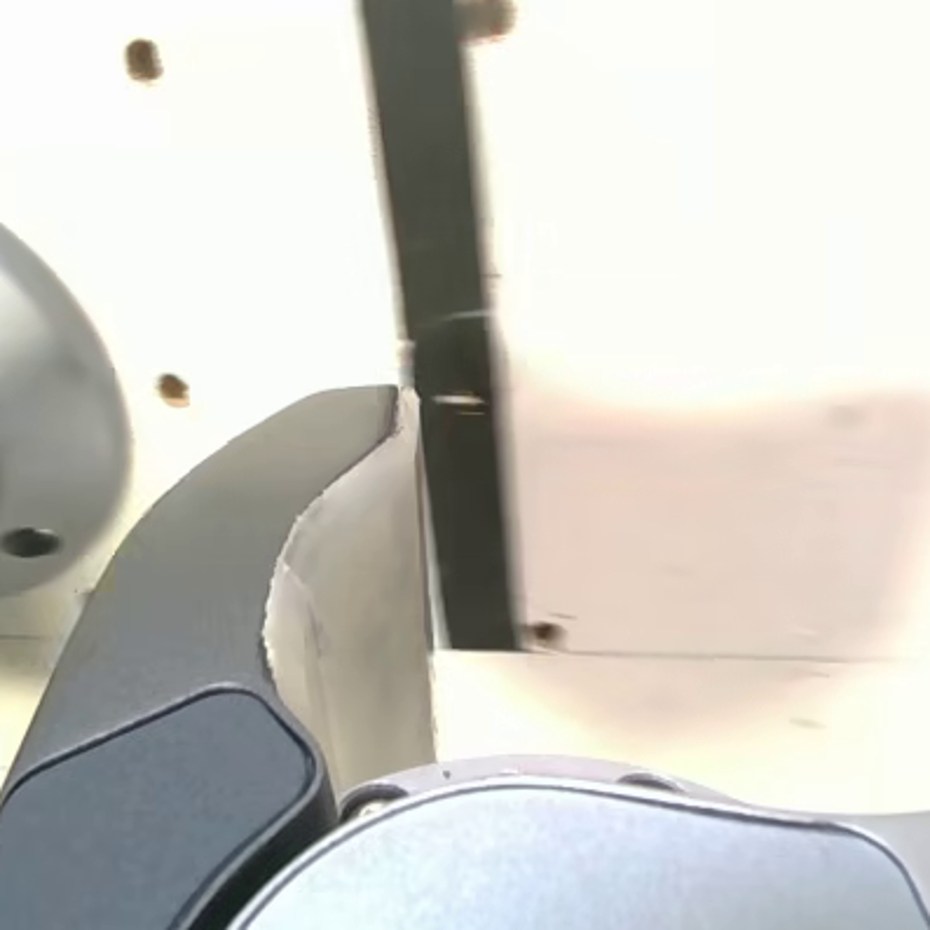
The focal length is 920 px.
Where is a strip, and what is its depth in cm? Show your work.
Location: (439, 272)
Endpoints: (400, 310), (491, 301)
Size in the image = √((491 − 400)² + (310 − 301)²) = 91 px
Actual size ≈ 1.8 cm
Depth = focal length × actual size / size in the image = 920 × 1.8 / 91 = 18.2 cm
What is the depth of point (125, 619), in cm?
8.1
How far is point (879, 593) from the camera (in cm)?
20.1
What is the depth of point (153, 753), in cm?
6.9
